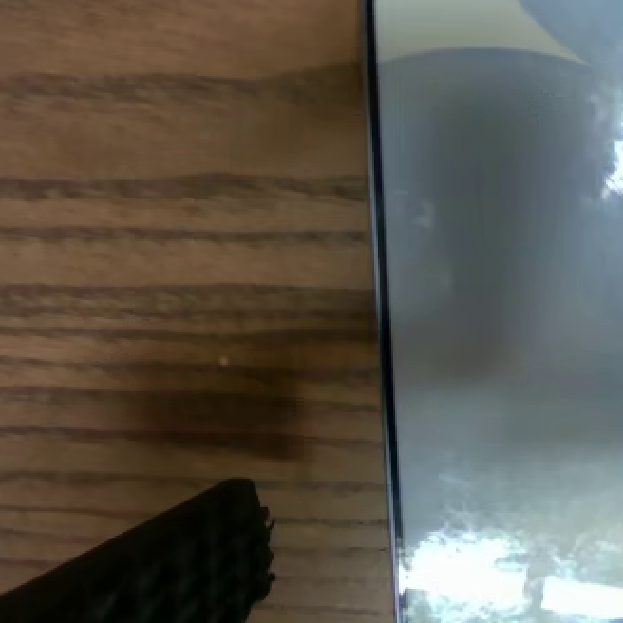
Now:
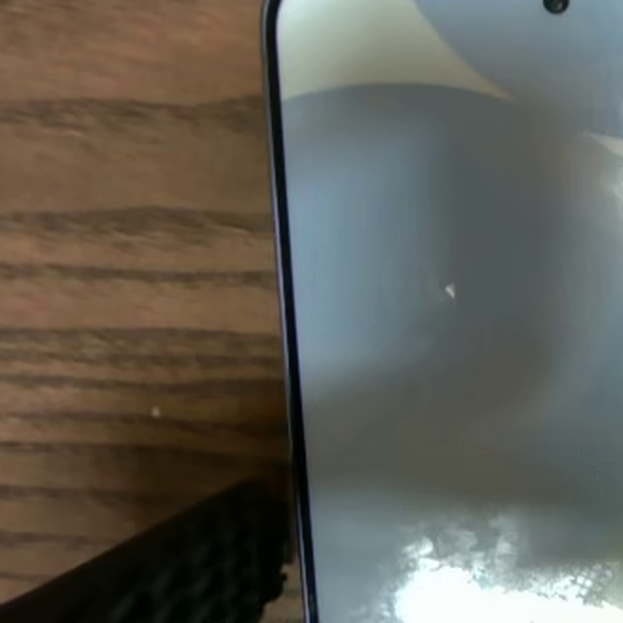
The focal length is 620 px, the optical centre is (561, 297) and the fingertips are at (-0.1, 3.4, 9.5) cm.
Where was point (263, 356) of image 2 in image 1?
[320, 308]
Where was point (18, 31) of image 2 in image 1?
[92, 13]
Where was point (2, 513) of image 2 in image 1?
[89, 455]
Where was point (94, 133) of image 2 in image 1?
[164, 106]
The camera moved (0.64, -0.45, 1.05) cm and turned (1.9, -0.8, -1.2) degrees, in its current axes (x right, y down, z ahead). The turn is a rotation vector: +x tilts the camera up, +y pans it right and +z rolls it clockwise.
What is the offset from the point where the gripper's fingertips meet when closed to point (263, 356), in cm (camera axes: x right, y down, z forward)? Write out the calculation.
Match in image 1: (320, 308)
Lens distortion: small
With the camera's turn undone = (320, 308) rotated by (-1.9, 0.8, 1.2) degrees = (329, 324)
Disparity in x = 329 − 263 = 66 px
Pixels from centre = 329 − 561 = -232 px
Depth = (focal length × move right − pixels from centre × move ahead) / disparity = (620 × 0.64 − (-232) × 1.05) / 66 = (396.8 − (-243.6)) / 66 = 640.4 / 66 = 9.7 cm
Right of the camera = (x − centre x) × depth / focal length = (263 − 561) × 9.7 / 620 = -4.7 cm
Down from the camera = (y − centre y) × depth / focal length = (356 − 297) × 9.7 / 620 = 0.9 cm
From the fingertips = (right, down, depth) − fingertips = (-4.7, 0.9, 9.7) − (-0.1, 3.4, 9.5) = (-4.6, -2.5, 0.2) cm
Between the fingers? no
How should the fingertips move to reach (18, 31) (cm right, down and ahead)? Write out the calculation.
Match in image 1: (92, 13)
Lens distortion: small
With the camera's turn undone = (92, 13) rotated by (-1.9, 0.8, 1.2) degrees = (118, 31)
Disparity in x = 118 − 18 = 100 px
Pixels from centre = 118 − 561 = -443 px
Depth = (focal length × move right − pixels from centre × move ahead) / disparity = (620 × 0.64 − (-443) × 1.05) / 100 = (396.8 − (-465.15)) / 100 = 861.95 / 100 = 8.6 cm
Right of the camera ≈ -7.7 cm
Down from the camera ≈ -3.7 cm
From the fingertips = (right, down, depth) − fingertips = (-7.7, -3.7, 8.6) − (-0.1, 3.4, 9.5) = (-7.6, -7.1, -0.9) cm
Between the fingers? no
